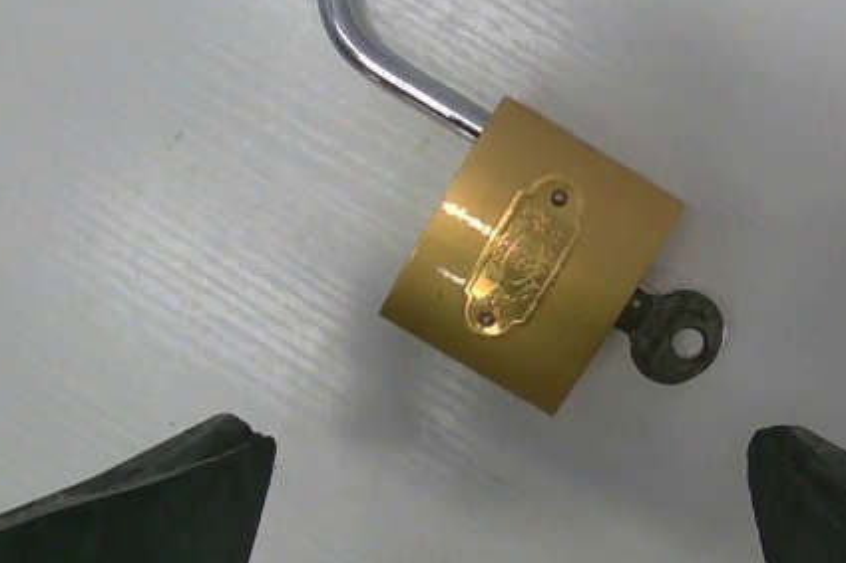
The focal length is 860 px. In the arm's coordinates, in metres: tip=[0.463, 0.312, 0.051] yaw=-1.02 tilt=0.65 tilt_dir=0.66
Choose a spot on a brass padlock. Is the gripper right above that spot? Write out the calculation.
Brass padlock: at (552, 225)
Where the gripper would land: (512, 398)
Offset right in the picture ≈ 0.007 m
Offset up in the picture ≈ 0.033 m
Picture right, in the arm's axes = (cos(yaw), sin(yaw)) = (cos(-1.02), sin(-1.02)) = (0.523, -0.852)
Picture up, in the arm's axes = (-sin(yaw), cos(yaw)) = (0.852, 0.523)
Move = offset right × picture right + offset up × picture up = 0.007 × (0.523, -0.852) + 0.033 × (0.852, 0.523) = (0.032, 0.011) m
New position = tip + move = (0.463, 0.312) + (0.032, 0.011) = (0.495, 0.323) m
Distance to move = √(0.032² + 0.011²) = 0.034 m
Lined up (within 0.02 m)? 0.034 ≥ 0.02, so no
